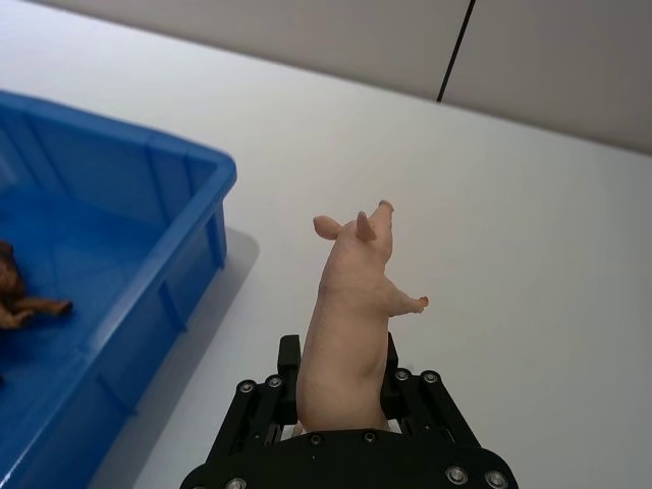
<question>So how far away from us is the spot at pixel (357, 18) in this picture? Use a full sentence.</question>
<answer>Along the camera's viewing axis, the spot at pixel (357, 18) is 38.5 cm out.</answer>
<question>So how far away from us is the spot at pixel (428, 54) in this picture? Use a full sentence.</question>
<answer>Along the camera's viewing axis, the spot at pixel (428, 54) is 38.9 cm out.</answer>
<question>So how far away from us is the spot at pixel (74, 39) in this picture? Use a full sentence.</question>
<answer>Along the camera's viewing axis, the spot at pixel (74, 39) is 41.8 cm out.</answer>
<question>So how far away from us is the spot at pixel (331, 443) in this picture? Use a full sentence.</question>
<answer>Along the camera's viewing axis, the spot at pixel (331, 443) is 10.9 cm out.</answer>
<question>So how far away from us is the spot at pixel (281, 112) in this picture? Use a full sentence.</question>
<answer>Along the camera's viewing axis, the spot at pixel (281, 112) is 37.3 cm out.</answer>
